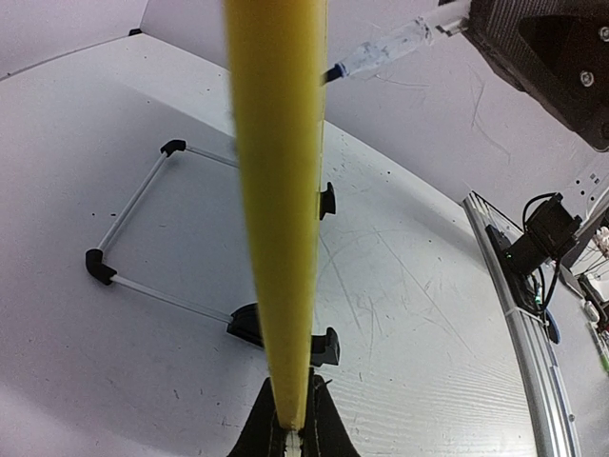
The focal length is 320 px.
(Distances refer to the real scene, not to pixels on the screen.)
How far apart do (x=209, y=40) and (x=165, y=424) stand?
1.965 feet

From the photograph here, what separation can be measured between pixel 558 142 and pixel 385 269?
1.754ft

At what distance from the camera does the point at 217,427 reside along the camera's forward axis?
151 millimetres

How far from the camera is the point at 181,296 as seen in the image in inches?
7.85

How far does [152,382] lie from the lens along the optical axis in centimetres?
15.2

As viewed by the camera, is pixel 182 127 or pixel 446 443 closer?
pixel 446 443

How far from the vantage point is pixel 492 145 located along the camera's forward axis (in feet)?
1.785

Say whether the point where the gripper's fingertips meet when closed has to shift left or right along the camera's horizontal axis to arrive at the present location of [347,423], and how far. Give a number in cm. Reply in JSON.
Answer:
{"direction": "right", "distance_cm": 3.4}

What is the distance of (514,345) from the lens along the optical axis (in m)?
0.348

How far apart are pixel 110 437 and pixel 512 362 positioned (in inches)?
16.50

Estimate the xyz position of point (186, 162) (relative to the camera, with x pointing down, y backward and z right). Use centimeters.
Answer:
(-5.8, -29.5, -10.6)

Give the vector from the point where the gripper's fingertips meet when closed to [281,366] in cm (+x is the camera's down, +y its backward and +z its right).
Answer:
(-2.6, 4.0, -0.3)

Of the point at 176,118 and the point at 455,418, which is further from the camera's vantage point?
the point at 176,118

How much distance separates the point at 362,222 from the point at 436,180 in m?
0.326

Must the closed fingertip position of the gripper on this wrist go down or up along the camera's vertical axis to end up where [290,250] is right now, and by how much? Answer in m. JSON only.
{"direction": "up", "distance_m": 0.048}

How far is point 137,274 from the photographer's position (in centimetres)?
19.3

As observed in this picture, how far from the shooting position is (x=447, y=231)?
0.475m

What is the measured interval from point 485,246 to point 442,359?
31.5 cm

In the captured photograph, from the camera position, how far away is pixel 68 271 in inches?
6.57

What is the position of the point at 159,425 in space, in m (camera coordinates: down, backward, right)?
(0.106, -0.136, -0.072)

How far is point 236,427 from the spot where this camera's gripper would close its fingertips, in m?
0.094

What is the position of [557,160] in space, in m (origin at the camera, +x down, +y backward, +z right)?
(-0.133, -0.532, 0.560)

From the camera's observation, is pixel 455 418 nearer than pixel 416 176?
Yes

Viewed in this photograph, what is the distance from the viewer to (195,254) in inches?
8.98

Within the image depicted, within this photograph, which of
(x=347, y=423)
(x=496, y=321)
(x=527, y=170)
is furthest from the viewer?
(x=527, y=170)

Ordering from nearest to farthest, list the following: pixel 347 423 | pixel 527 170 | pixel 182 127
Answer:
pixel 347 423 → pixel 182 127 → pixel 527 170

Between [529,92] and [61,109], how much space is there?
376 mm
